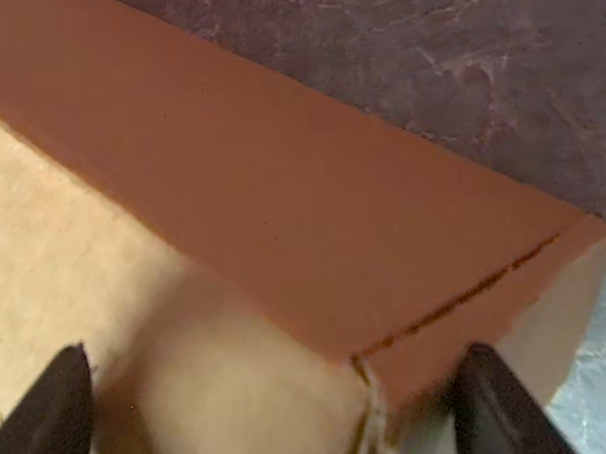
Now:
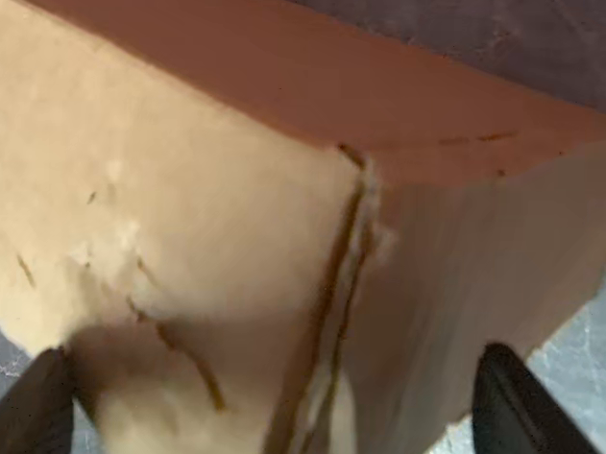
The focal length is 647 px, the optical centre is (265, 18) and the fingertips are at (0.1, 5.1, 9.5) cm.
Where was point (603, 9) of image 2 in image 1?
[597, 106]
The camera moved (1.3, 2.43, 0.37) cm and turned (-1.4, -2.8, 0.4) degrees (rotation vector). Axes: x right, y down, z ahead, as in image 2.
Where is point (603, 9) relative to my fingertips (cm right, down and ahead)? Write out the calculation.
Same point in image 1: (597, 106)
Lens distortion: small, but non-square pixels can throw off triangulation
Estimated depth ≈ 20.8 cm
Right of the camera = (x − centre x) × depth / focal length = (603 − 265) × 20.8 / 647 = 10.9 cm
Down from the camera = (y − centre y) × depth / focal length = (9 − 18) × 20.8 / 647 = -0.3 cm
Offset = (right, down, depth) − fingertips = (10.9, -0.3, 20.8) − (0.1, 5.1, 9.5) = (10.8, -5.4, 11.3) cm
Between the fingers? no
